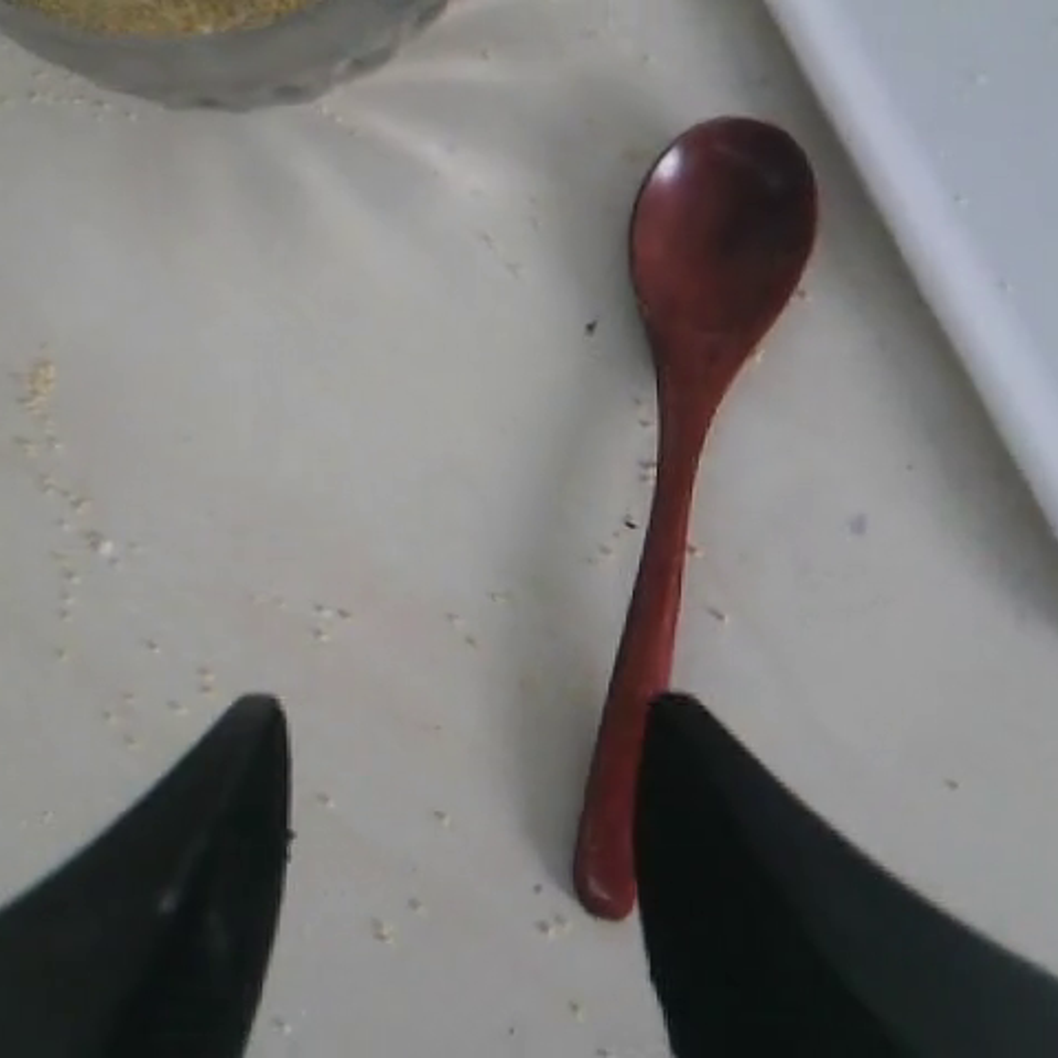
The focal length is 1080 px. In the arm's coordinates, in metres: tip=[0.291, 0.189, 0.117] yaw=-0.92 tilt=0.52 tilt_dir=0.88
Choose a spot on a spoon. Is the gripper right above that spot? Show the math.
Spoon: at (726, 203)
Where the gripper would land: (530, 710)
Offset right in the image: about 0.044 m
Offset up in the image: about 0.114 m
Image right, in the arm's axes = (cos(yaw), sin(yaw)) = (cos(-0.92), sin(-0.92)) = (0.606, -0.796)
Image up, in the arm's axes = (-sin(yaw), cos(yaw)) = (0.796, 0.606)
Move = offset right * image right + offset up * image up = 0.044 * (0.606, -0.796) + 0.114 * (0.796, 0.606) = (0.117, 0.034) m
Goal = tip + move = (0.291, 0.189) + (0.117, 0.034) = (0.408, 0.223) m
Length of the move = sqrt(0.117^2 + 0.034^2) = 0.122 m
Lined up (within 0.02 m)? 0.122 >= 0.02, so no
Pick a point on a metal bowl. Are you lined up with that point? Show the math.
Metal bowl: at (285, 60)
Where the gripper would land: (530, 710)
Offset right in the image: about -0.046 m
Offset up in the image: about 0.126 m
Image right, in the arm's axes = (cos(yaw), sin(yaw)) = (cos(-0.92), sin(-0.92)) = (0.606, -0.796)
Image up, in the arm's axes = (-sin(yaw), cos(yaw)) = (0.796, 0.606)
Move = offset right * image right + offset up * image up = -0.046 * (0.606, -0.796) + 0.126 * (0.796, 0.606) = (0.072, 0.113) m
Goal = tip + move = (0.291, 0.189) + (0.072, 0.113) = (0.363, 0.302) m
Length of the move = sqrt(0.072^2 + 0.113^2) = 0.134 m
Lined up (within 0.02 m)? 0.134 >= 0.02, so no
